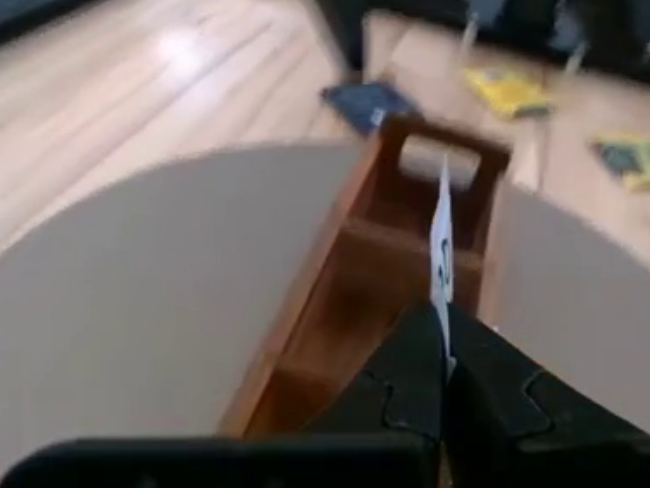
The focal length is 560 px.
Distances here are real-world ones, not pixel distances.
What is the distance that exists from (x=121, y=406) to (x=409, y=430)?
0.616ft

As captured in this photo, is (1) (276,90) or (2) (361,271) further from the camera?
(1) (276,90)

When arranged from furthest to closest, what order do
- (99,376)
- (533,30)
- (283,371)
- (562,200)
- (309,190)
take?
(533,30), (562,200), (309,190), (99,376), (283,371)

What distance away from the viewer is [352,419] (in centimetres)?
6.3

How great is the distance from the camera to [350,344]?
244 millimetres

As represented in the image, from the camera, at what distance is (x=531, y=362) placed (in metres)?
0.075

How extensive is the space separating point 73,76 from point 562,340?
0.358 meters

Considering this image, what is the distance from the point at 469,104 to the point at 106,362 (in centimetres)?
33.9

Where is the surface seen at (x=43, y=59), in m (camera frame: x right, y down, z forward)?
(-0.196, -0.130, 0.412)

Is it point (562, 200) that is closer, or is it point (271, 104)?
point (562, 200)

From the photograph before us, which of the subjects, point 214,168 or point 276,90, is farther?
point 276,90

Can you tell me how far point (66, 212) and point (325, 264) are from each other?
0.499 ft

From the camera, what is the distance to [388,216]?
31.1cm

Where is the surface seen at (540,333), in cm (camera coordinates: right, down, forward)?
(10.9, 4.6, 27.3)

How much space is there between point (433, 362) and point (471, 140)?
0.737 ft

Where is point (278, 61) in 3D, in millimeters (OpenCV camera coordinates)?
(-37, -149, 459)

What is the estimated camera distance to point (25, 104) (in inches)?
14.47

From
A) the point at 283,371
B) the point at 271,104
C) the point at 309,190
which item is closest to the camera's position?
the point at 283,371

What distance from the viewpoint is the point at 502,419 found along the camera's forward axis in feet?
0.201

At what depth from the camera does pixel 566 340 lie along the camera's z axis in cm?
27.2

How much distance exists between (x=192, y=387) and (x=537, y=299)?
0.179 m

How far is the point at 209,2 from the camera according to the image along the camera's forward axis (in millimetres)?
528

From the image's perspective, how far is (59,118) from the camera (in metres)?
0.361
